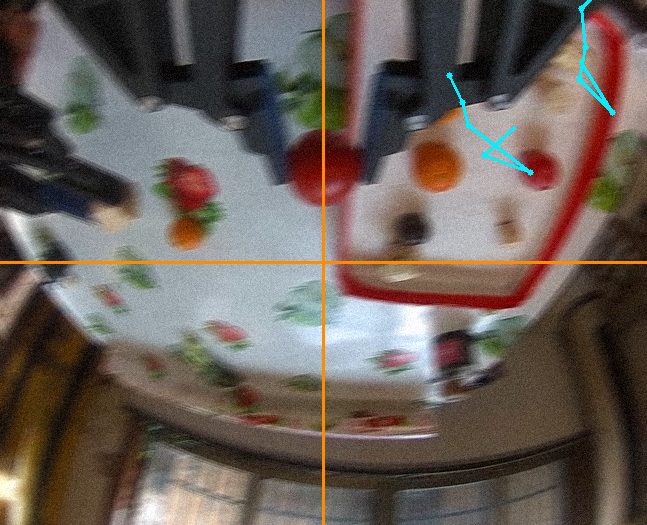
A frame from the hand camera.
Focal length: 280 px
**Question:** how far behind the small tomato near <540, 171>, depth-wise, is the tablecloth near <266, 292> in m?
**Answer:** 0.177 m

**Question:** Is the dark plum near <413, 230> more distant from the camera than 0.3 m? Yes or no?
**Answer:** No

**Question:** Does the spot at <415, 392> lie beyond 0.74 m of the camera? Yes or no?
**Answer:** No

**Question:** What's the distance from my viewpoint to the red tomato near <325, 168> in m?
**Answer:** 0.104 m

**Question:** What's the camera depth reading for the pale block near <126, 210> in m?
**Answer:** 0.140 m

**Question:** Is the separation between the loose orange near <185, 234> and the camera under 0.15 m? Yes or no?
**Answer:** No

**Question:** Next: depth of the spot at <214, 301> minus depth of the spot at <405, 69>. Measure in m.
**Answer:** 0.303 m

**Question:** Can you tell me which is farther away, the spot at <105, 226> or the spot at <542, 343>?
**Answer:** The spot at <542, 343>

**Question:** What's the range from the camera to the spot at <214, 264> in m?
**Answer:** 0.314 m

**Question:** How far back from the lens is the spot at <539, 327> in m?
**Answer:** 1.517 m

